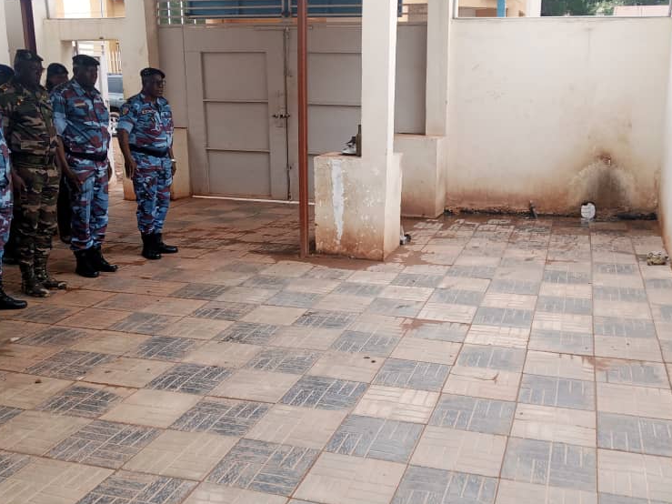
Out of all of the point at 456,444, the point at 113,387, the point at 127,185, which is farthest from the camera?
the point at 127,185

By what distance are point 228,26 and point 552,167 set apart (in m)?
4.60

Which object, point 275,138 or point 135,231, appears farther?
point 275,138

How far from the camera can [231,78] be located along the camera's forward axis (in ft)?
32.6

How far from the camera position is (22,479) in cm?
333

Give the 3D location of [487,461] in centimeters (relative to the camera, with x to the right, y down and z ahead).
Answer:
(71, 97, 342)

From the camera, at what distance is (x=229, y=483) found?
3.27 m

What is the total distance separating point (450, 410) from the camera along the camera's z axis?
155 inches

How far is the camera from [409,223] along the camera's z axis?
8774 mm

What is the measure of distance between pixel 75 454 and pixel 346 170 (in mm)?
4060

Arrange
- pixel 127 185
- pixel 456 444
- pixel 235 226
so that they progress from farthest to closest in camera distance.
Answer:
pixel 127 185 > pixel 235 226 > pixel 456 444

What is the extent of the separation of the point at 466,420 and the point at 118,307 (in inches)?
120

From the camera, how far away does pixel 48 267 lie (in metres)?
6.90

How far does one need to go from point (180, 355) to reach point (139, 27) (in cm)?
634

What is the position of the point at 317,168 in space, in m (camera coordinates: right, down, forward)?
(-0.17, -0.80, 7.07)

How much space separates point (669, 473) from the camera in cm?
329

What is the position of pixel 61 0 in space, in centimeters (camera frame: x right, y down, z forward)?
(-901, -827, 2448)

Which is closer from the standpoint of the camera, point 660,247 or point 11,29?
point 660,247

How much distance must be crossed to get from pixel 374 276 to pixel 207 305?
1.56 meters

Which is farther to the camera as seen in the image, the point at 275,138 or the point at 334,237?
the point at 275,138

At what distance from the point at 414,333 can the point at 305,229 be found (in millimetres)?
2315

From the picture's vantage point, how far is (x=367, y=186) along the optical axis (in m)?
6.93

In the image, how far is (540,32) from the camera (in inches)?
341
